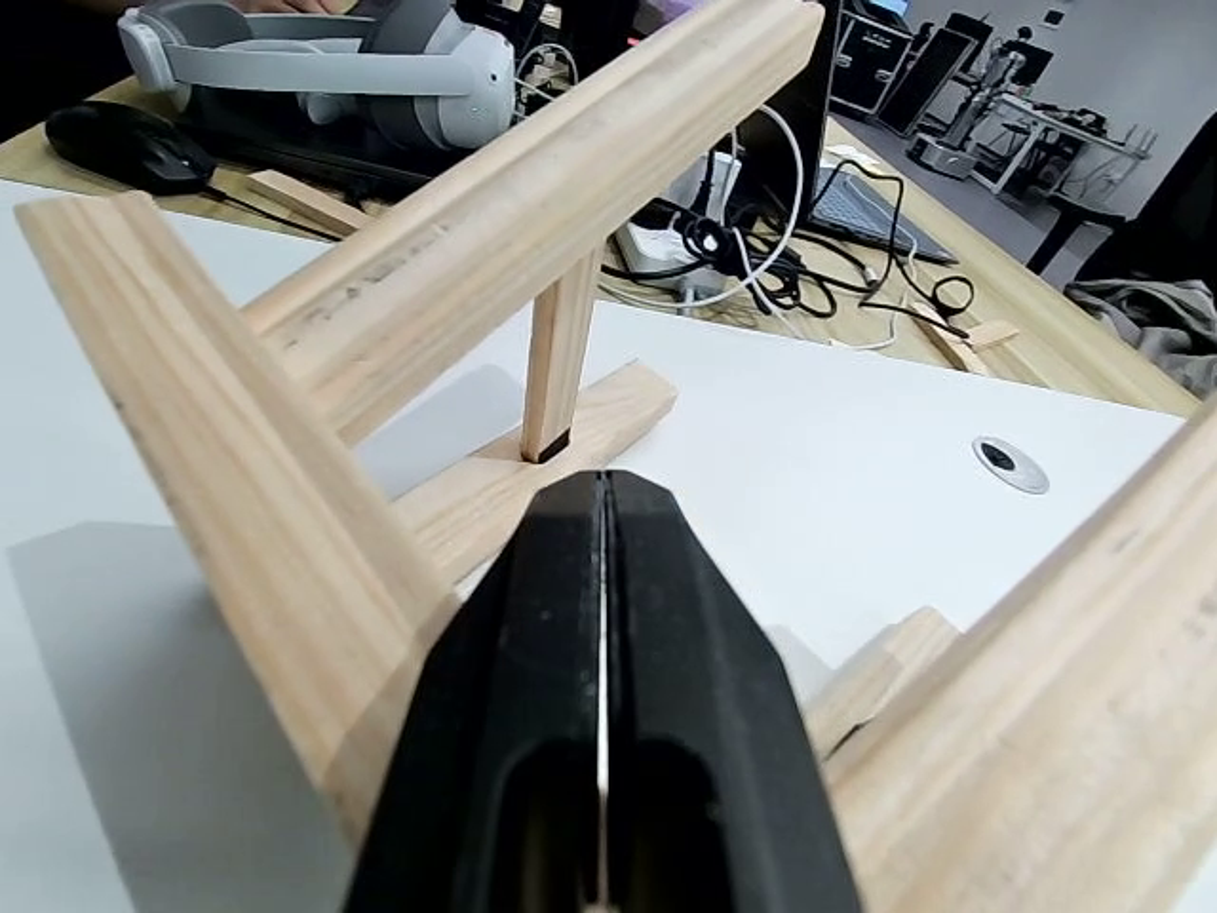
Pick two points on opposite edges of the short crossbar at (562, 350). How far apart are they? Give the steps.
Real span ≈ 2.0 cm
Edges: (531, 345), (585, 354)
Span in pixels = √((585 − 531)² + (354 − 345)²) = 55 px
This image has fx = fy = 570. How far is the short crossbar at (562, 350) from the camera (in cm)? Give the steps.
Distance from the camera = focal length × real span ÷ span in pixels = 570 × 2.0 ÷ 55 = 20.7 cm
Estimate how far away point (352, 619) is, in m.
0.082
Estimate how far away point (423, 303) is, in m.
0.123
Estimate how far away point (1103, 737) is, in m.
0.081
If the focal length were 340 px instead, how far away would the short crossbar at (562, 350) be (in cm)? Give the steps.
Distance from the camera = focal length × real span ÷ span in pixels = 340 × 2.0 ÷ 55 = 12.4 cm
